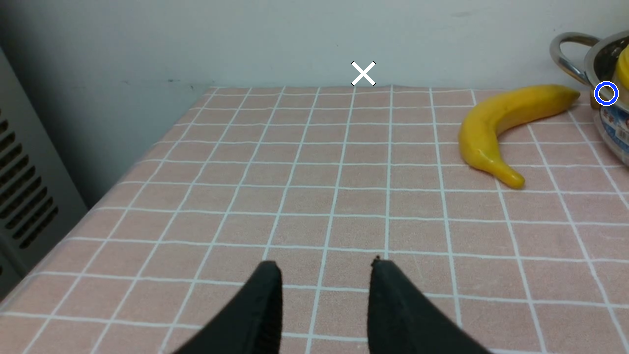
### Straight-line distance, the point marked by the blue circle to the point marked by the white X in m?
0.282

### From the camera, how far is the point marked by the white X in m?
0.575

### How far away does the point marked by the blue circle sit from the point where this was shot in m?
0.367

